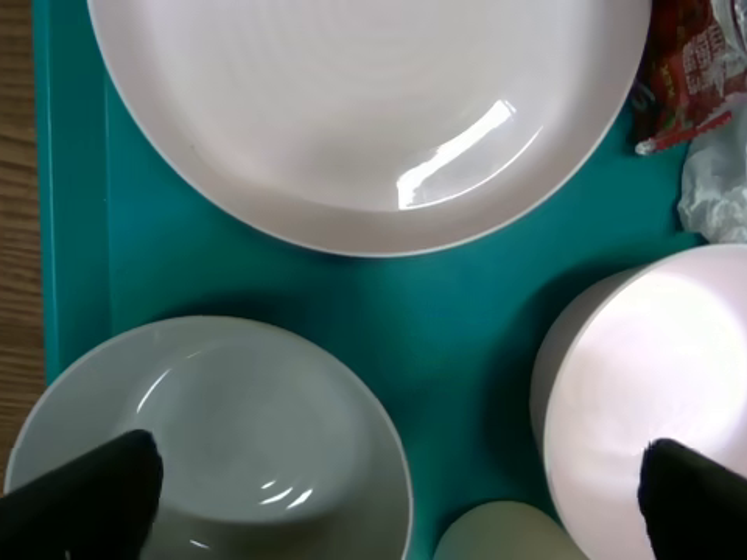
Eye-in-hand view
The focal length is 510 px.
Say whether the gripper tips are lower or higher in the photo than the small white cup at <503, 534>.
Higher.
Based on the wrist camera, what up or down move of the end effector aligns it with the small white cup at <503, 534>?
Down: 8.9 cm.
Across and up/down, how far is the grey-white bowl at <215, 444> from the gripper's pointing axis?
Left: 7.1 cm, down: 6.8 cm.
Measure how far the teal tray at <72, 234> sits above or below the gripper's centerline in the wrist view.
Up: 1.0 cm.
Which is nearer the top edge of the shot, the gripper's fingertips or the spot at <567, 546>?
The gripper's fingertips.
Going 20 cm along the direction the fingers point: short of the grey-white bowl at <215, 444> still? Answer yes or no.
No.
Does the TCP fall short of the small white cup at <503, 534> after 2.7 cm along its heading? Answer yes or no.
Yes.
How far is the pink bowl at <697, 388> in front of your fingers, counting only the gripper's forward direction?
9.6 cm.
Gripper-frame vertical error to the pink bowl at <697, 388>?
Down: 5.8 cm.
